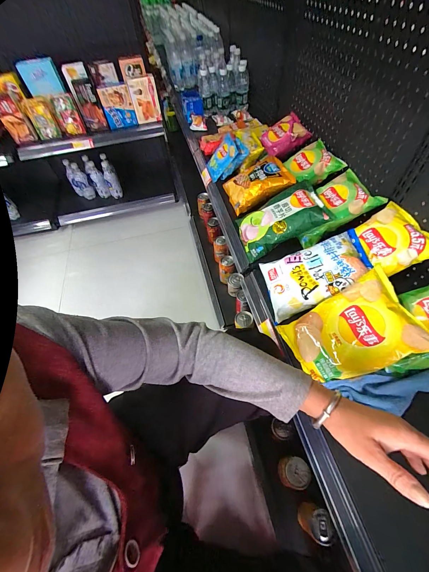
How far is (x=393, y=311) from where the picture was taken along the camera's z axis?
415 millimetres

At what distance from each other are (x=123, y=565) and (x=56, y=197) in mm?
1537

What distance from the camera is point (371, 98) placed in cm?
56.5

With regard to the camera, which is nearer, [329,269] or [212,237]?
[329,269]

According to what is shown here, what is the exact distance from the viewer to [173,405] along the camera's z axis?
50.0cm

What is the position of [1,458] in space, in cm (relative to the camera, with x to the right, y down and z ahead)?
(-7.2, 5.8, 8.2)

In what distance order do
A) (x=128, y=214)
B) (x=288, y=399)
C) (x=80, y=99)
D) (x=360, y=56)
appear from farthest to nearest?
(x=128, y=214) > (x=80, y=99) > (x=360, y=56) > (x=288, y=399)

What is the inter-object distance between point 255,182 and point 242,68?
68.3cm

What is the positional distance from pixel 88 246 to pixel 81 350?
1.217 m

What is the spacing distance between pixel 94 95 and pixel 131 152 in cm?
24.3

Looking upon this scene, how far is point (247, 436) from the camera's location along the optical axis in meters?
0.771

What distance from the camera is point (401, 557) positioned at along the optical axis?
16.50 inches

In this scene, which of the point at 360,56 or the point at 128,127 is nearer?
the point at 360,56

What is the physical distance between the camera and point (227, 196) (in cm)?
78.4

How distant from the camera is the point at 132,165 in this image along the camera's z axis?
1241mm

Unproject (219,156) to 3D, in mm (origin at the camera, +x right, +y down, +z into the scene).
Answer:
(18, -445, 838)

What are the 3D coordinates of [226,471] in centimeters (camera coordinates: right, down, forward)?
(3.5, 55.5, 72.9)

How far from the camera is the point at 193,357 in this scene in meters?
0.401

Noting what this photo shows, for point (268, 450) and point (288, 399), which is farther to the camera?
point (268, 450)

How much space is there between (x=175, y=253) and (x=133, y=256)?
0.791ft

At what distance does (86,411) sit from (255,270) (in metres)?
0.490

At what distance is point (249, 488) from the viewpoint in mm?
693

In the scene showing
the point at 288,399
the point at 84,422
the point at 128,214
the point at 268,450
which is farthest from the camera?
the point at 128,214
